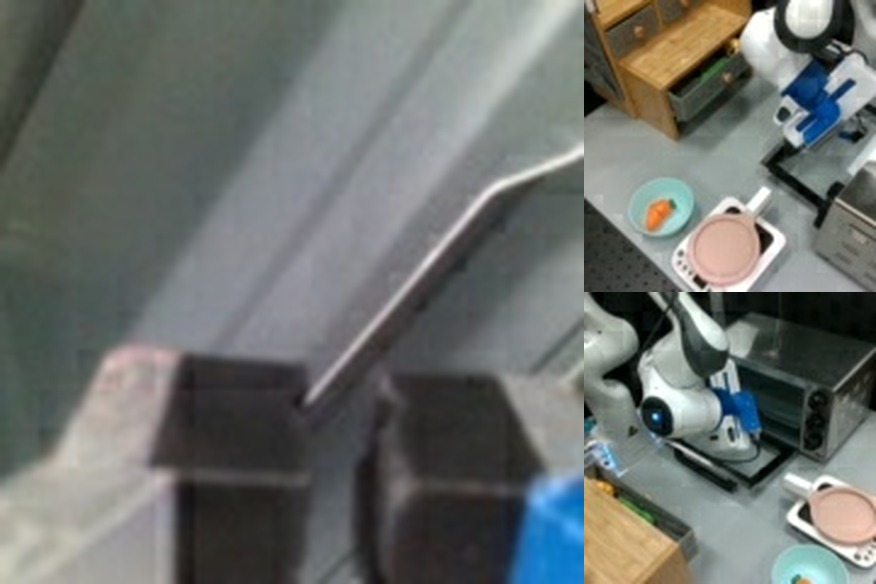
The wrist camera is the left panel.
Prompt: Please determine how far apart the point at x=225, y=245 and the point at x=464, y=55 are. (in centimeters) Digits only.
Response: 6.7

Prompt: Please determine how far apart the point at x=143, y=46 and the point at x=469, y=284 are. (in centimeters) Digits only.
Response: 10.9

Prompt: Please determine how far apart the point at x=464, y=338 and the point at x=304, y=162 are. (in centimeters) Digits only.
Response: 6.2

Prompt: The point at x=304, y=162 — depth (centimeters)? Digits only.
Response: 15.2

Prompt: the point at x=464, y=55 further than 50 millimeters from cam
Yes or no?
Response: yes

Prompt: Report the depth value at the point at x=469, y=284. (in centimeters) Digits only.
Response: 18.4

